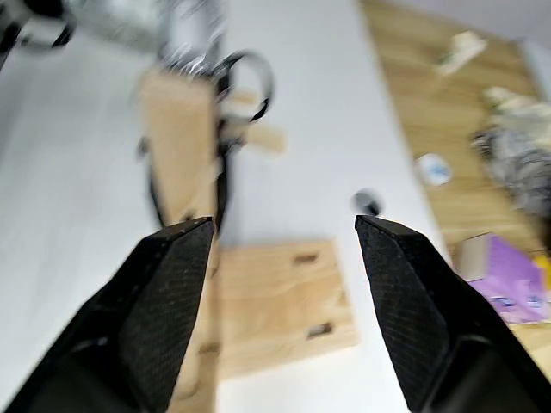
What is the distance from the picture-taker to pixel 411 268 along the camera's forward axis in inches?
2.51

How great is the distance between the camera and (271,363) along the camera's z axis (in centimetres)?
29.2

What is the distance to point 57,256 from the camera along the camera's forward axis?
30.2cm

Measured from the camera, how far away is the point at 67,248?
0.31 metres

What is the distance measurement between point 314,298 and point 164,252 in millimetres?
299

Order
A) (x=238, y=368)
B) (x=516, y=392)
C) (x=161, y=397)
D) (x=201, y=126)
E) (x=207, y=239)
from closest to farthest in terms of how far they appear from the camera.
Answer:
1. (x=516, y=392)
2. (x=161, y=397)
3. (x=207, y=239)
4. (x=201, y=126)
5. (x=238, y=368)

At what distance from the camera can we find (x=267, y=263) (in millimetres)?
342

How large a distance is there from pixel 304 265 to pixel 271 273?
48 mm

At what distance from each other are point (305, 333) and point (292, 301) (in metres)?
0.04

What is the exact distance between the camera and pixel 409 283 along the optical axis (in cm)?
6.4

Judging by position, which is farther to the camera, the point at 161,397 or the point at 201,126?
the point at 201,126

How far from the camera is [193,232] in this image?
86 mm

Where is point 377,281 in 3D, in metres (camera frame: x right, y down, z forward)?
(0.032, 0.022, 0.087)

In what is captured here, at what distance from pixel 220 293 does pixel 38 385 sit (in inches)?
10.77

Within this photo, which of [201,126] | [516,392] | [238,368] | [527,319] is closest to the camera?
[516,392]

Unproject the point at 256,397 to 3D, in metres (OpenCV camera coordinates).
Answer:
(-0.028, 0.205, 0.294)

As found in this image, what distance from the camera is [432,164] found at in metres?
0.59

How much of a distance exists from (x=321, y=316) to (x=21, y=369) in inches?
12.44

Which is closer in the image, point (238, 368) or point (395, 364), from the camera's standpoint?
point (395, 364)

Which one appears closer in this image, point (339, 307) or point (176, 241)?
point (176, 241)

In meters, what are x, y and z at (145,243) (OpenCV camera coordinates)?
(-0.036, 0.008, 0.070)

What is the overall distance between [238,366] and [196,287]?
0.24 meters

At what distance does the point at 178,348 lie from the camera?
0.247 ft
